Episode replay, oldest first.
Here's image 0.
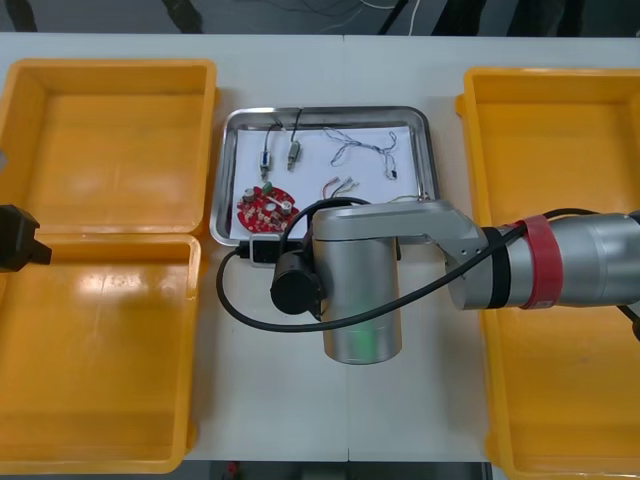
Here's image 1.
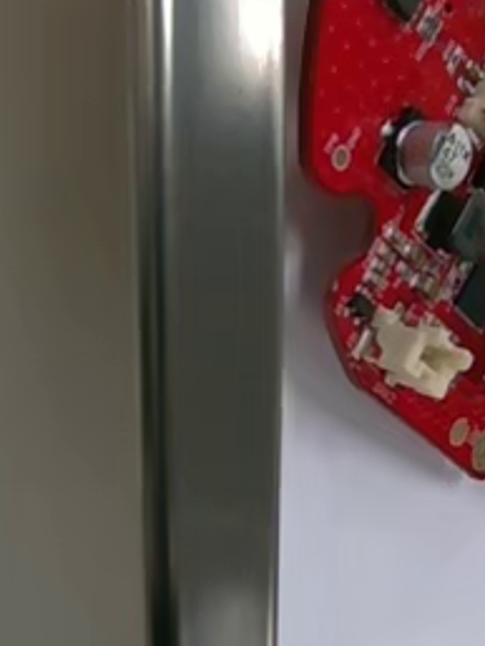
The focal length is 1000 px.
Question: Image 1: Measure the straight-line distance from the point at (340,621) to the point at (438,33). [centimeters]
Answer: 8.7 cm

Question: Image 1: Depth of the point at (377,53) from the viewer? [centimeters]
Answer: 13.0 cm

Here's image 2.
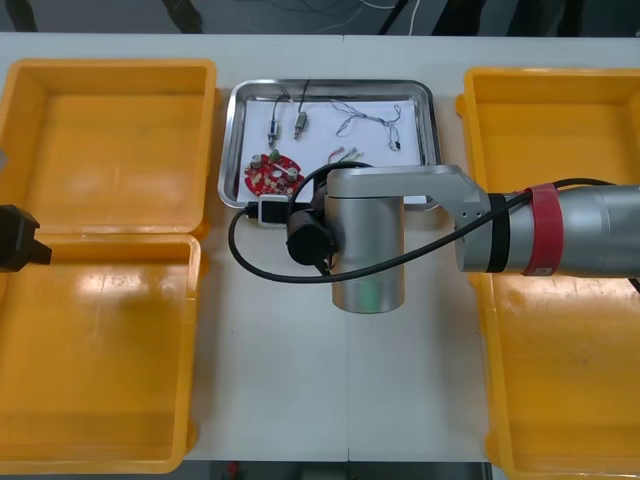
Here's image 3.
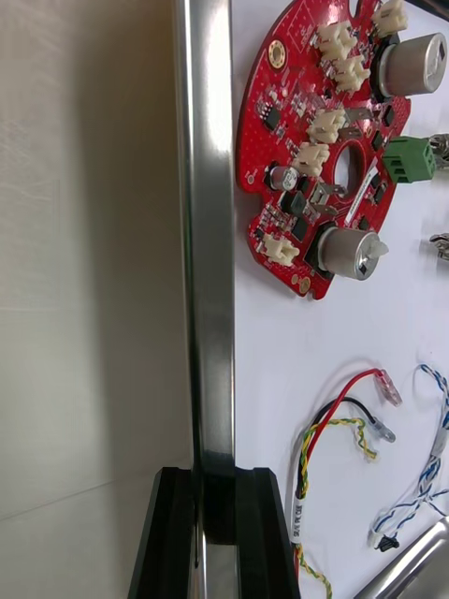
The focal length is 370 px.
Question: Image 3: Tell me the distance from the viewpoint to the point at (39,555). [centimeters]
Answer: 13.2 cm

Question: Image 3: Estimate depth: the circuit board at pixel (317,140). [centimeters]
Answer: 13.6 cm

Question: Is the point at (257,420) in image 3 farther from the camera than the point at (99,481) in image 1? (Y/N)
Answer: Y

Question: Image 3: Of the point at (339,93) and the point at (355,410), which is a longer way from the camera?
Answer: the point at (355,410)

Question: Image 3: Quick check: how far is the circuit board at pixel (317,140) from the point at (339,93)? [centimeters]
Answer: 2.0 cm

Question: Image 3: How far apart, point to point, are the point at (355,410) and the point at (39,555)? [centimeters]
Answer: 16.3 cm

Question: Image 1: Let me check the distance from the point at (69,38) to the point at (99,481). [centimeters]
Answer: 5.5 cm

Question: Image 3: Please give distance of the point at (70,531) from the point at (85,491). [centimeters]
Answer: 1.6 cm

